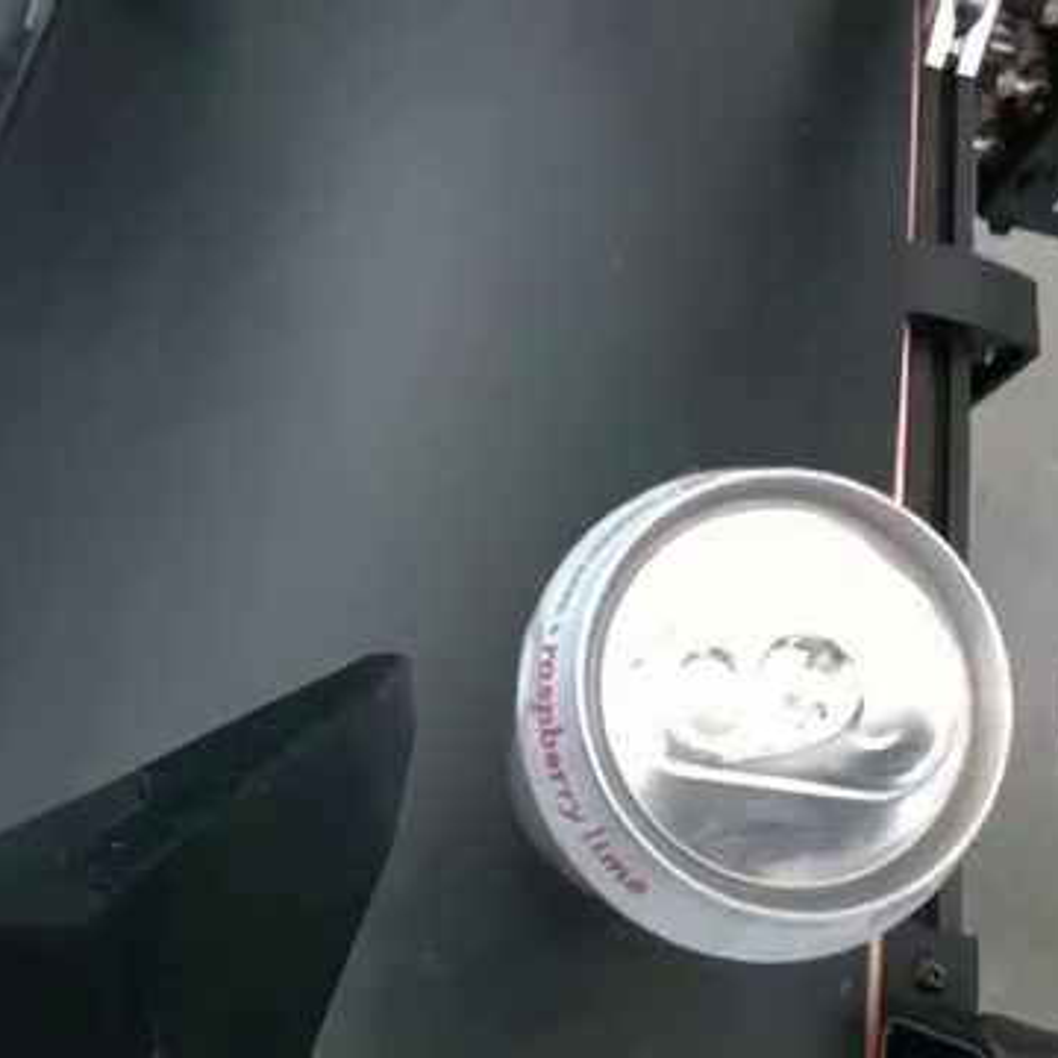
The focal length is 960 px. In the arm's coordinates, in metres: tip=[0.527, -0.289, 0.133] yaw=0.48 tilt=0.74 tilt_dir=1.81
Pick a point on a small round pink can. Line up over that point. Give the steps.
Small round pink can: pixel (768, 715)
Where the gripper would land: (739, 711)
Gap right in the picture ≈ 0.004 m
Gap up in the picture ≈ -0.001 m
Picture right, in the arm's axes = (cos(yaw), sin(yaw)) = (cos(0.48), sin(0.48)) = (0.887, 0.462)
Picture up, in the arm's axes = (-sin(yaw), cos(yaw)) = (-0.462, 0.887)
Move = gap right * picture right + gap up * picture up = 0.004 * (0.887, 0.462) + (-0.001) * (-0.462, 0.887) = (0.004, 0.001) m
New position = tip + move = (0.527, -0.289) + (0.004, 0.001) = (0.531, -0.288) m
Distance to move = sqrt(0.004^2 + 0.001^2) = 0.004 m
Lined up before moving (within 0.02 m)? 0.004 < 0.02, so yes
